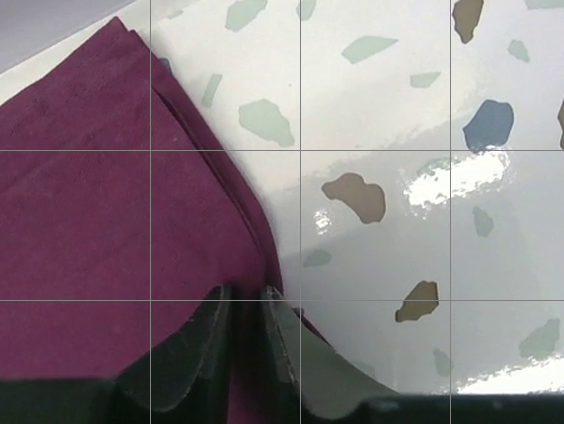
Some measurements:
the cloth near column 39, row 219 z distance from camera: 15 cm.
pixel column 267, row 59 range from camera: 15 cm.
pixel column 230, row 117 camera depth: 15 cm.
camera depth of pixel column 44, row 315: 15 cm.
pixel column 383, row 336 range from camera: 15 cm.
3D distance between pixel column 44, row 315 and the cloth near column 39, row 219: 3 cm.
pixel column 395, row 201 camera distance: 15 cm.
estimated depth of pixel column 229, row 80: 15 cm.
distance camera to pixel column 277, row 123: 15 cm.
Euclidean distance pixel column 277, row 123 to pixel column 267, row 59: 2 cm.
